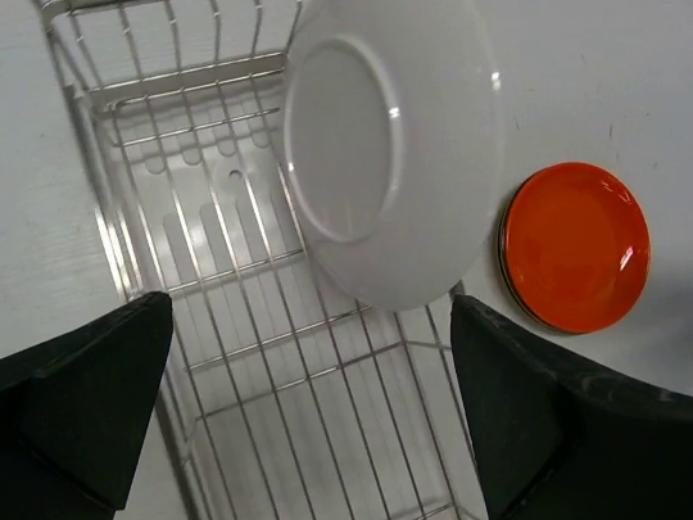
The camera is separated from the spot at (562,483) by 80 millimetres.
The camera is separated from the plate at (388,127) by 237 millimetres.
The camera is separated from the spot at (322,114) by 282 millimetres.
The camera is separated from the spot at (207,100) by 393 millimetres.
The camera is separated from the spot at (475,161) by 216 millimetres.
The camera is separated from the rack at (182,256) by 377 millimetres.
